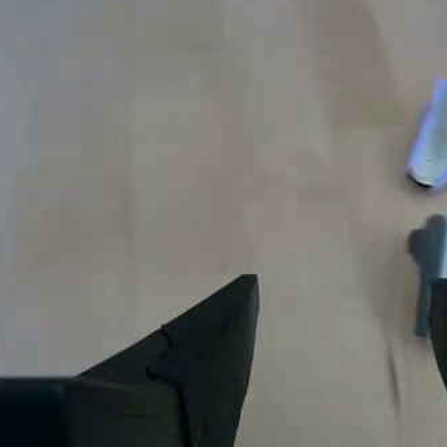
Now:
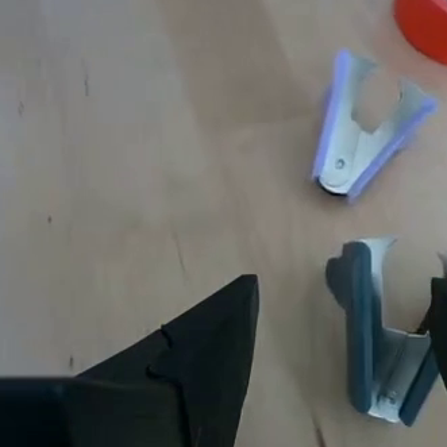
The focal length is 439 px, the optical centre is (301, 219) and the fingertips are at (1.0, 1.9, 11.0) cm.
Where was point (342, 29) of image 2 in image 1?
[441, 63]
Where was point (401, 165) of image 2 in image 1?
out of view
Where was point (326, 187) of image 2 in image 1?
[416, 178]
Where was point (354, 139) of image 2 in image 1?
[441, 146]
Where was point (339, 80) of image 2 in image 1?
[436, 100]
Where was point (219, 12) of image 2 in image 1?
[346, 38]
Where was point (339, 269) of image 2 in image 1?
[419, 239]
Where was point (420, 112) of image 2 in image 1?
out of view
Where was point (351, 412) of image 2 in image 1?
[416, 340]
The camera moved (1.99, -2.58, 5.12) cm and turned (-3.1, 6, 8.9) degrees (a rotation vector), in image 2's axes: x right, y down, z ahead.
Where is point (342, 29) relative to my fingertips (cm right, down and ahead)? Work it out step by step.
In image 1: (441, 63)
Lens distortion: small
Without the rotation = (441, 63) rotated by (3.1, -6, -8.9) degrees = (367, 24)
Shift in x = 367 − 342 = 25 px
Pixels from centre = 367 − 301 = 66 px
Depth = (focal length × move right − pixels from centre × move ahead) / shift = (439 × 1.99 − 66 × 5.12) / 25 = (873.61 − 337.92) / 25 = 535.69 / 25 = 21.4 cm
Right of the camera = (x − centre x) × depth / focal length = (342 − 301) × 21.4 / 439 = 2.0 cm
Down from the camera = (y − centre y) × depth / focal length = (29 − 219) × 21.4 / 439 = -9.3 cm
From the fingertips = (right, down, depth) − fingertips = (2.0, -9.3, 21.4) − (1.0, 1.9, 11.0) = (1.0, -11.2, 10.4) cm
If I closed now, would that point be between the fingertips? no
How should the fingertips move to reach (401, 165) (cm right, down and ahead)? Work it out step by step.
In image 1: out of view, so can't triangulate
Depth ≈ 18.5 cm
Right of the camera = (x − centre x) × depth / focal length = (401 − 301) × 18.5 / 439 = 4.2 cm
Down from the camera = (y − centre y) × depth / focal length = (165 − 219) × 18.5 / 439 = -2.3 cm
From the fingertips = (right, down, depth) − fingertips = (4.2, -2.3, 18.5) − (1.0, 1.9, 11.0) = (3.2, -4.2, 7.5) cm
If I closed now, would that point be between the fingertips? no
